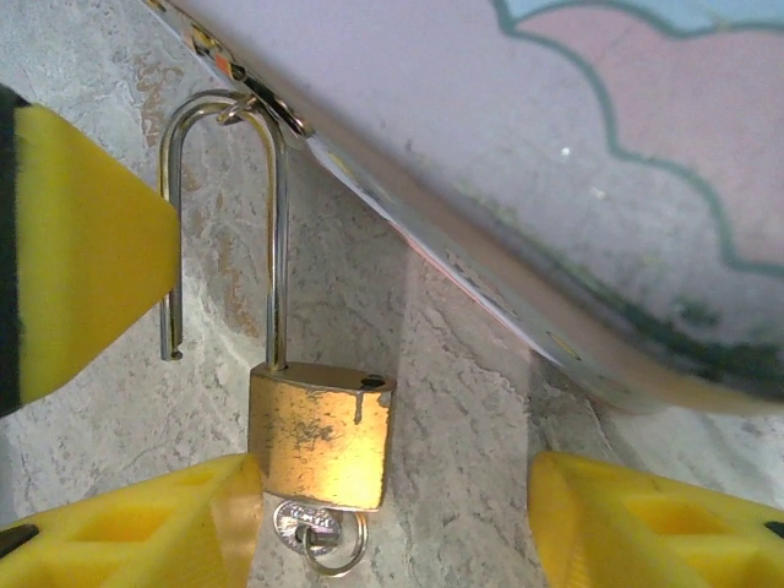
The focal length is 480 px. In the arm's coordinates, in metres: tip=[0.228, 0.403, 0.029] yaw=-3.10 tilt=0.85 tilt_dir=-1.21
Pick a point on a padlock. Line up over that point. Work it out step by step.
Padlock: at (320, 425)
Spot straight below the gripper: (404, 475)
Gap right in the image ≈ -0.013 m
Gap up in the image ≈ 0.010 m
Image right, in the arm's axes = (cos(yaw), sin(yaw)) = (cos(-3.10), sin(-3.10)) = (-0.999, -0.042)
Image up, in the arm's axes = (-sin(yaw), cos(yaw)) = (0.042, -0.999)
Move = gap right · image right + gap up · image up = -0.013 · (-0.999, -0.042) + 0.010 · (0.042, -0.999) = (0.013, -0.009) m
Goal = tip + move = (0.228, 0.403) + (0.013, -0.009) = (0.241, 0.394) m
Length of the move = √(0.013² + (-0.009)²) = 0.016 m
Lined up to begin with (within 0.02 m)? 0.016 < 0.02, so yes
